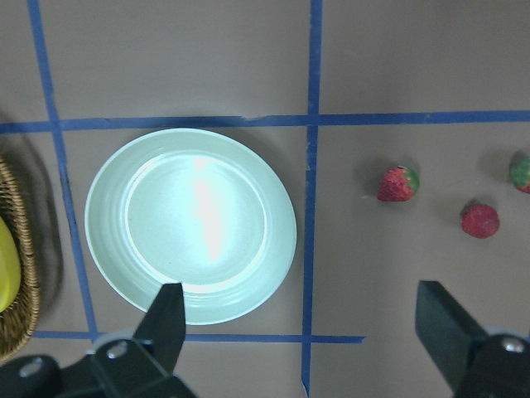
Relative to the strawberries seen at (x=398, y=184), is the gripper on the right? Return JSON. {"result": false}
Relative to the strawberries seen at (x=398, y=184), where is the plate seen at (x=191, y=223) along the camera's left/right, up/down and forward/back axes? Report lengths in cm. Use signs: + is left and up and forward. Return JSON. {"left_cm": 18.6, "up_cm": -3.6, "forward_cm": 4.2}
